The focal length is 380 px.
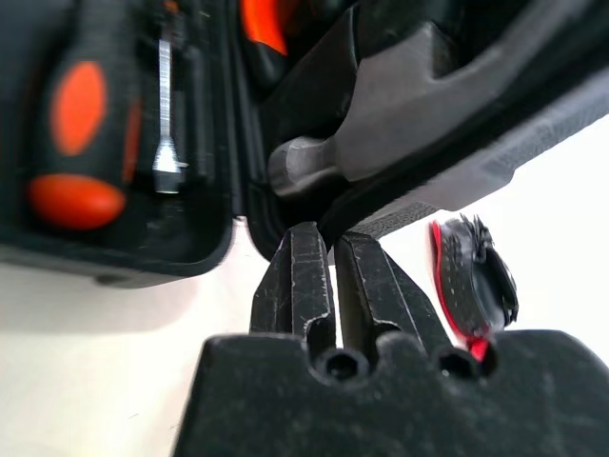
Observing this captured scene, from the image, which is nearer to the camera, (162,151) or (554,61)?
(554,61)

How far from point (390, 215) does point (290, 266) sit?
42mm

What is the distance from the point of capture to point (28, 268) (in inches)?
4.41

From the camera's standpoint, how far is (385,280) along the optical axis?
0.256 feet

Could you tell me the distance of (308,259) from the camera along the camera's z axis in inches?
3.22

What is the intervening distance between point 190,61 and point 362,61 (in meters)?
0.09

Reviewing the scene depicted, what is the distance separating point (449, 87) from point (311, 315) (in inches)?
2.66

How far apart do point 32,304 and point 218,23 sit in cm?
13.5

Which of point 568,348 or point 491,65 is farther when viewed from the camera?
point 491,65

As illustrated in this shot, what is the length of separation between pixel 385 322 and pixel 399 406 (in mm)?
17

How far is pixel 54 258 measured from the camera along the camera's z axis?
10.0 centimetres

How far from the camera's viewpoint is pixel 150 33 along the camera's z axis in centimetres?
15.2

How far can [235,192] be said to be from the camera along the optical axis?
0.510 ft

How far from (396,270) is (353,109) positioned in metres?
0.05

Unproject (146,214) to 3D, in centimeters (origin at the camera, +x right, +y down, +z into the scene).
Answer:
(-5.7, -0.6, 13.8)

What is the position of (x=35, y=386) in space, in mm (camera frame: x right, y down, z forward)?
(-86, 50, 121)

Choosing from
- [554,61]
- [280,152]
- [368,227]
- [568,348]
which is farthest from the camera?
[280,152]

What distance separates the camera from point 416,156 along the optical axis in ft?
0.31

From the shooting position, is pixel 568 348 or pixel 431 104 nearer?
pixel 568 348

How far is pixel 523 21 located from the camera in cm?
8.3

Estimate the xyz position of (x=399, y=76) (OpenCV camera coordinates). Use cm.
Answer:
(2.5, -4.0, 9.9)

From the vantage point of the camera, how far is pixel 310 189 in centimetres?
13.3

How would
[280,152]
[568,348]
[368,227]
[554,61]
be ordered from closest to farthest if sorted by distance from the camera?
1. [568,348]
2. [554,61]
3. [368,227]
4. [280,152]
